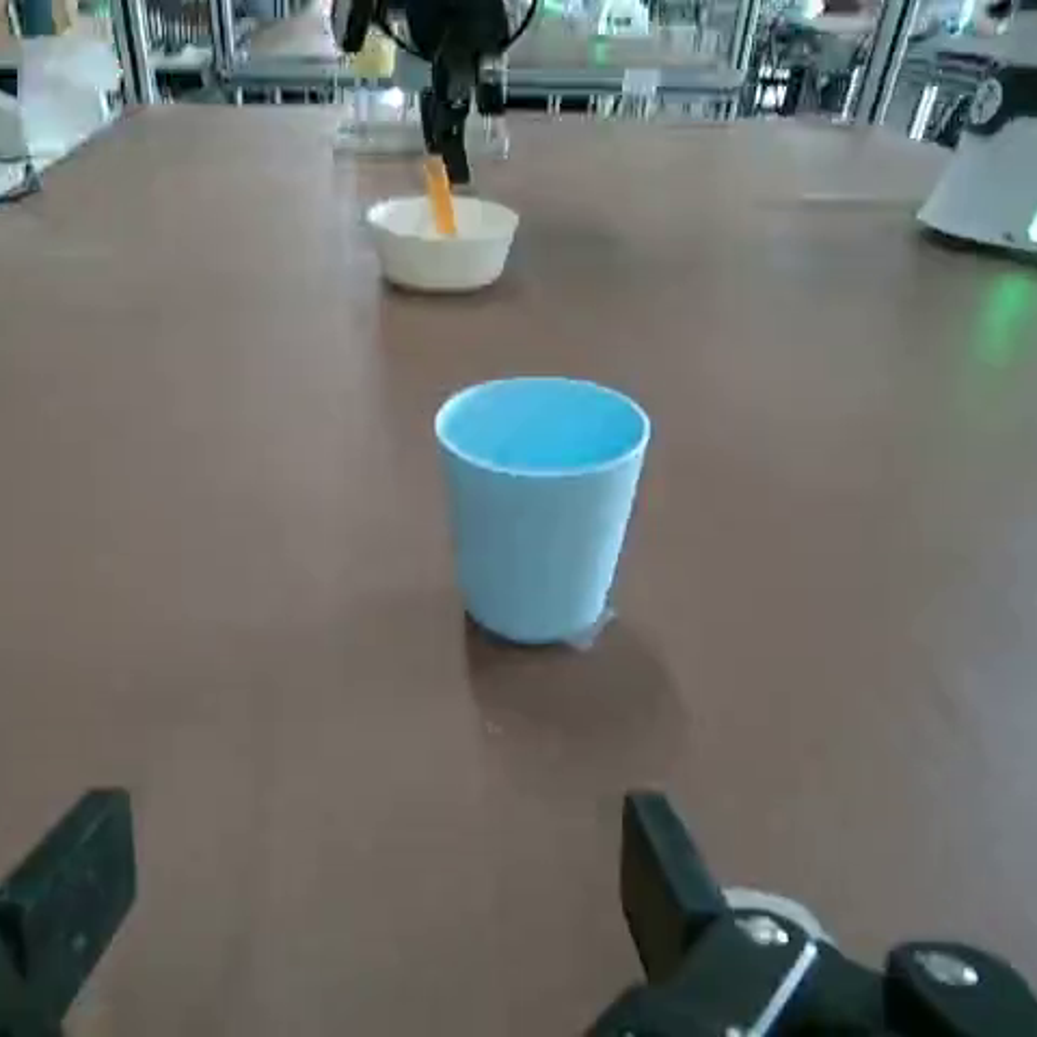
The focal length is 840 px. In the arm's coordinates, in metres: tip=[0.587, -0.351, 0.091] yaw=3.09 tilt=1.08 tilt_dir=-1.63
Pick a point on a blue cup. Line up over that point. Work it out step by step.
Blue cup: at (541, 452)
Spot straight below the gripper: (390, 1032)
Error right in the picture ≈ 0.050 m
Error up in the picture ≈ 0.186 m
Picture right, in the arm's axes = (cos(yaw), sin(yaw)) = (cos(3.09), sin(3.09)) = (-0.999, 0.052)
Picture up, in the arm's axes = (-sin(yaw), cos(yaw)) = (-0.052, -0.999)
Move = error right * picture right + error up * picture up = 0.050 * (-0.999, 0.052) + 0.186 * (-0.052, -0.999) = (-0.060, -0.183) m
Goal = tip + move = (0.587, -0.351) + (-0.060, -0.183) = (0.527, -0.534) m
Length of the move = sqrt((-0.060)^2 + (-0.183)^2) = 0.193 m
Lined up before moving (within 0.02 m)? 0.193 >= 0.02, so no
